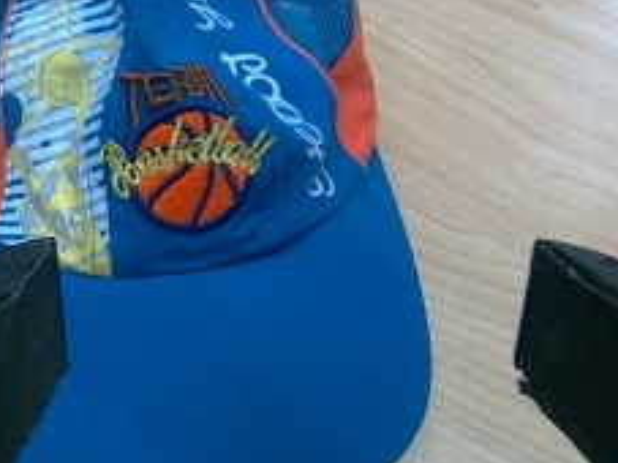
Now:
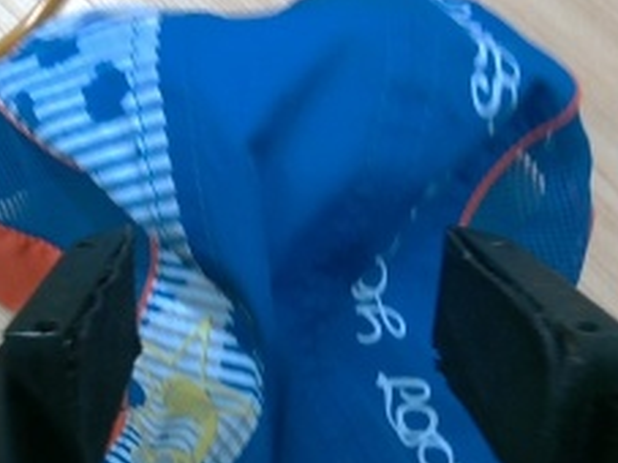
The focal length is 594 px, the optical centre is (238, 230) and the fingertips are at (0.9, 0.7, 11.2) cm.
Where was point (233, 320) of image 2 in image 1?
out of view
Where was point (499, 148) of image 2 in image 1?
out of view
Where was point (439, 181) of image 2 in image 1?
out of view
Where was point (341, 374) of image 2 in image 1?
[187, 39]
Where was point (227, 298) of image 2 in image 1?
out of view
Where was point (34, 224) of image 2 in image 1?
out of view
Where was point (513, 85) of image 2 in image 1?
out of view
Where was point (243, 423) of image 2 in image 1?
[112, 56]
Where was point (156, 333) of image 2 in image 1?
[23, 33]
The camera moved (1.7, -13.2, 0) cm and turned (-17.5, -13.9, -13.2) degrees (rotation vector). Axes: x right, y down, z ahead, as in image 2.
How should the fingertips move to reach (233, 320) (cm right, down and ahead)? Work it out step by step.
Match in image 1: out of view, so can't triangulate
Estimated depth ≈ 13.0 cm
Right of the camera = (x − centre x) × depth ÷ focal length = (233 − 238) × 13.0 ÷ 594 = -0.1 cm
Down from the camera = (y − centre y) × depth ÷ focal length = (320 − 230) × 13.0 ÷ 594 = 2.0 cm
Offset = (right, down, depth) − fingertips = (-0.1, 2.0, 13.0) − (0.9, 0.7, 11.2) = (-1.0, 1.3, 1.8) cm
If I closed now, would that point be between the fingertips? no
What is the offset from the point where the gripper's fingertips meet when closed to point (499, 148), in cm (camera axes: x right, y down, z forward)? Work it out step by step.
Match in image 1: out of view, so can't triangulate
Estimated depth ≈ 12.9 cm
Right of the camera = (x − centre x) × depth ÷ focal length = (499 − 238) × 12.9 ÷ 594 = 5.7 cm
Down from the camera = (y − centre y) × depth ÷ focal length = (148 − 230) × 12.9 ÷ 594 = -1.8 cm
Offset = (right, down, depth) − fingertips = (5.7, -1.8, 12.9) − (0.9, 0.7, 11.2) = (4.8, -2.5, 1.7) cm
If I closed now, would that point be between the fingertips? no
